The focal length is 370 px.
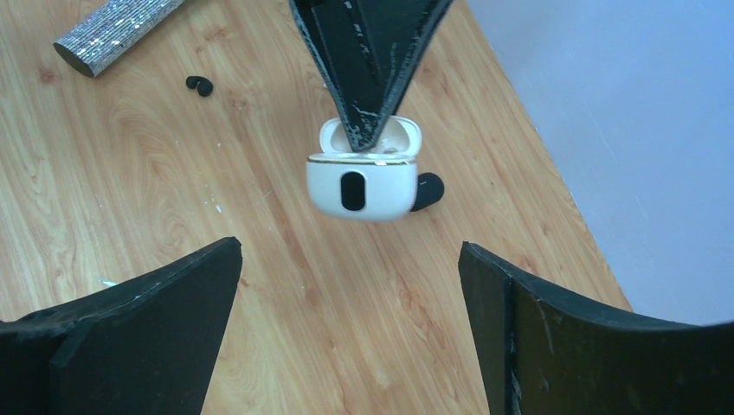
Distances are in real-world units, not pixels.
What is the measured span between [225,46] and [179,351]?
40.9 centimetres

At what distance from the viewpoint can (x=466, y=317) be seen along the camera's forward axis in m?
0.444

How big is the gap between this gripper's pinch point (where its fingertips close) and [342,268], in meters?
0.258

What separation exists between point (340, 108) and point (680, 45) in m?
0.458

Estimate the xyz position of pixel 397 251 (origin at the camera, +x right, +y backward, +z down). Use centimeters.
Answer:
(4.0, -43.4, 5.3)

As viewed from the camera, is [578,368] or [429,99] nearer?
[578,368]

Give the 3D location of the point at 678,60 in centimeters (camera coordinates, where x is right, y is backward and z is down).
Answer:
(36.0, -42.1, -16.6)

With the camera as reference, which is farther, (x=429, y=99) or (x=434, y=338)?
(x=429, y=99)

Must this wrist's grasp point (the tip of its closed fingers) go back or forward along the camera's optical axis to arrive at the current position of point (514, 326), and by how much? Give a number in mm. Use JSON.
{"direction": "back", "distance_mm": 55}

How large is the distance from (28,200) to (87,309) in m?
0.324

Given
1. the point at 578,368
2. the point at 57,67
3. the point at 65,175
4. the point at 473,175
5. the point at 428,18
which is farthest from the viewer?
the point at 473,175

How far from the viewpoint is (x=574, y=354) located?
68mm

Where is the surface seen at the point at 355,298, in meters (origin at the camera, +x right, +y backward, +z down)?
(-0.009, -0.398, 0.100)

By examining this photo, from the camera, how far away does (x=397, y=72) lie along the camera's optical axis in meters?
0.165

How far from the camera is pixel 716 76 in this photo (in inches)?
15.77

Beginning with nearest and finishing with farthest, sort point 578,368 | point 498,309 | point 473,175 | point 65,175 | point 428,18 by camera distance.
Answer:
1. point 578,368
2. point 498,309
3. point 428,18
4. point 65,175
5. point 473,175

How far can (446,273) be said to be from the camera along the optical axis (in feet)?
1.479

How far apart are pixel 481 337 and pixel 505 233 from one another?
1.362 ft

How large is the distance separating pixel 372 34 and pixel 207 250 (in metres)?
0.112

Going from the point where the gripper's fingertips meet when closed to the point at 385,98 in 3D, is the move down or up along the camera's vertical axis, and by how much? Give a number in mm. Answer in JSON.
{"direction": "up", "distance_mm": 67}

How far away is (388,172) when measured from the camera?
0.164 metres

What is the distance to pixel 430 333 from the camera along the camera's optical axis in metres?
0.420

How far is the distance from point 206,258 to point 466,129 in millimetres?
477

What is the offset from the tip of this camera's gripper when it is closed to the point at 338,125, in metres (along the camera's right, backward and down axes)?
(-0.006, -0.039, -0.058)

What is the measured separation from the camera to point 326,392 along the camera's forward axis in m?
0.359

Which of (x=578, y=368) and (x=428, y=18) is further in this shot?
(x=428, y=18)

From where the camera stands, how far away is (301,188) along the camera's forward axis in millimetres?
411
